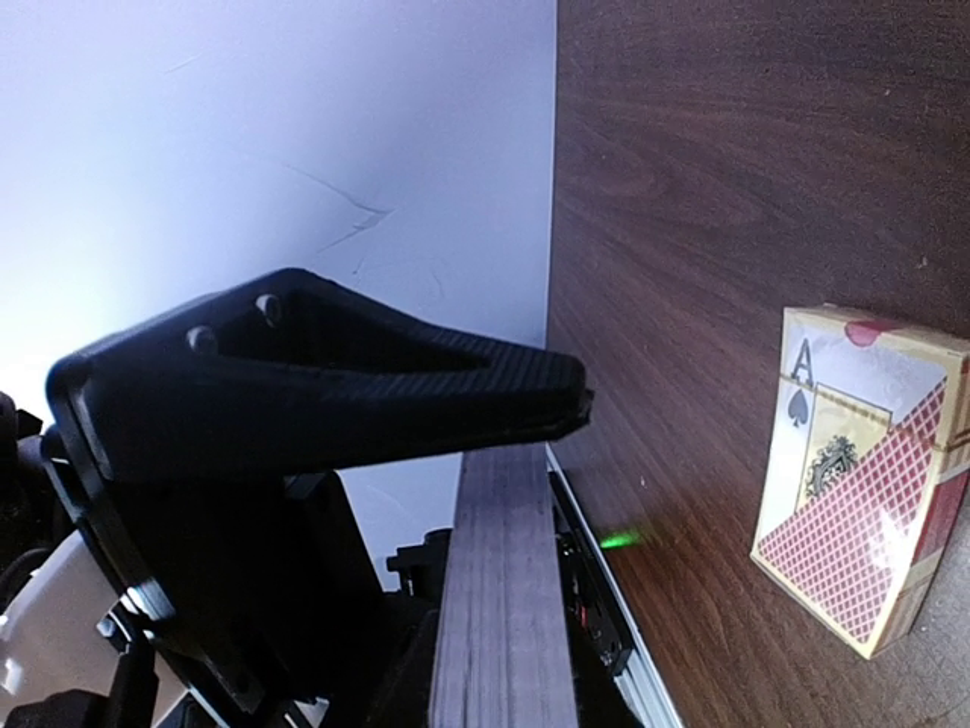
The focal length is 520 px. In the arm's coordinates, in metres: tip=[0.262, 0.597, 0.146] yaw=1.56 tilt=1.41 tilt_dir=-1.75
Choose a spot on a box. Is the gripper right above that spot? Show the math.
Box: at (870, 440)
Where the gripper would land: (500, 635)
Gap right in the picture ≈ -0.009 m, ignoring height (the point only appears right of the landing spot because of the viewpoint)
Gap up in the picture ≈ 0.027 m
Picture right, in the arm's axes = (cos(yaw), sin(yaw)) = (cos(1.56), sin(1.56)) = (0.011, 1.000)
Picture up, in the arm's axes = (-sin(yaw), cos(yaw)) = (-1.000, 0.011)
Move = gap right · picture right + gap up · picture up = -0.009 · (0.011, 1.000) + 0.027 · (-1.000, 0.011) = (-0.027, -0.009) m
Goal = tip + move = (0.262, 0.597) + (-0.027, -0.009) = (0.235, 0.588) m
Distance to move = √((-0.027)² + (-0.009)²) = 0.028 m
Lined up (within 0.02 m)? 0.028 ≥ 0.02, so no
